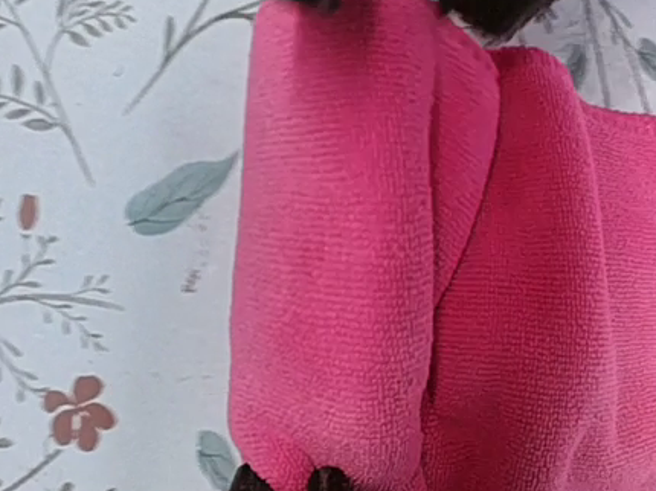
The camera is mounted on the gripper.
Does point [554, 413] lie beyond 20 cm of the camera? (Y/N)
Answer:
N
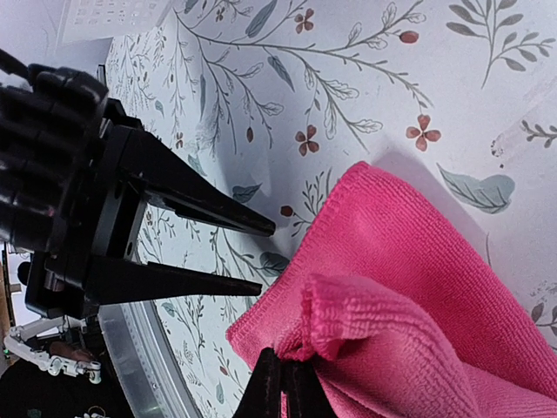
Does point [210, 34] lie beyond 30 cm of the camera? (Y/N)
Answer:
N
